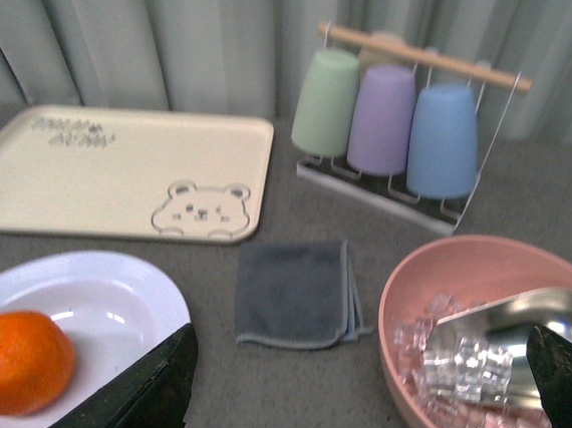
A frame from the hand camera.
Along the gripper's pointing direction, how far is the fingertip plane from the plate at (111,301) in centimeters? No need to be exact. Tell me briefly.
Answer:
23 cm along the approach axis.
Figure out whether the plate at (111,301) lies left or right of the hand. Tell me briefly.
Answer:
Hmm, left.
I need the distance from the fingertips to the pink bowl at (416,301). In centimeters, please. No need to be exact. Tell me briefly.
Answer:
I'd put it at 28 cm.
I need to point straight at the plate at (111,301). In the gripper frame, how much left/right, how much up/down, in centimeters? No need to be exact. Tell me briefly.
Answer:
It's 21 cm to the left and 17 cm down.
